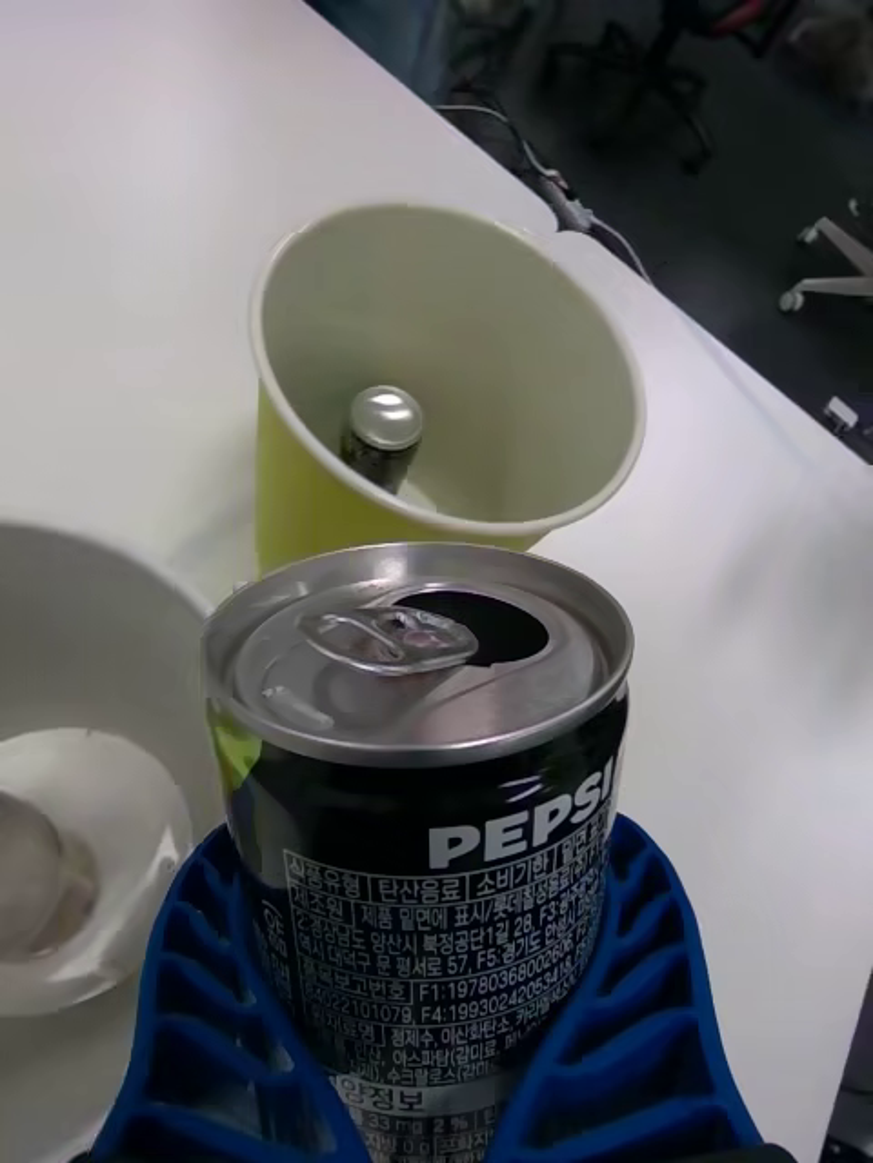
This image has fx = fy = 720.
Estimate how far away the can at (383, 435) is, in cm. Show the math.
Actual size ≈ 4.6 cm
Opposite edges: (348, 420), (415, 449)
Size in pixels = √((415 − 348)² + (449 − 420)²) = 73 px
Distance from the camera = focal length × actual size ÷ size in pixels = 720 × 4.6 ÷ 73 = 45.4 cm
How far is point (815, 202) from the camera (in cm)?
271.2
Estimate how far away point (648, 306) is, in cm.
78.8
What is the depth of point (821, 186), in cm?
277.9
